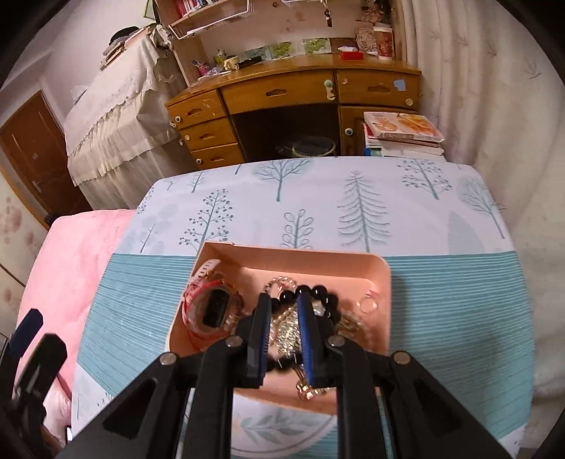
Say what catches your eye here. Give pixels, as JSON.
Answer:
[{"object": "small ring", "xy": [367, 305]}, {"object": "red cord", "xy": [189, 298]}]

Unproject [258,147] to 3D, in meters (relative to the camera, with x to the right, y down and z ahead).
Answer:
(-0.143, -0.543, 1.137)

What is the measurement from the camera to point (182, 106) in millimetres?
835

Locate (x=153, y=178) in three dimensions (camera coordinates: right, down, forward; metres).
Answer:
(-0.839, -0.416, 1.167)

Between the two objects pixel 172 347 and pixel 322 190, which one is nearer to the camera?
pixel 172 347

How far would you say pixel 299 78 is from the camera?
0.670 m

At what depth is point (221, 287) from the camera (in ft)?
0.622

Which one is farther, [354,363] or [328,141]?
[328,141]

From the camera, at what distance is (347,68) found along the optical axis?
585mm

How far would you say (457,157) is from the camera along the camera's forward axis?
466mm

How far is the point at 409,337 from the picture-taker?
16.2 cm

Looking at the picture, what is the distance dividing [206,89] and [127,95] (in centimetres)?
55.5

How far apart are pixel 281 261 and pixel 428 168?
279mm

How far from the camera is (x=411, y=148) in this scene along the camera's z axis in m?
0.537

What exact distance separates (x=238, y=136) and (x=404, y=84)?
31.84 inches

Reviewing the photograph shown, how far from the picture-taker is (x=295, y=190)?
29.9 centimetres
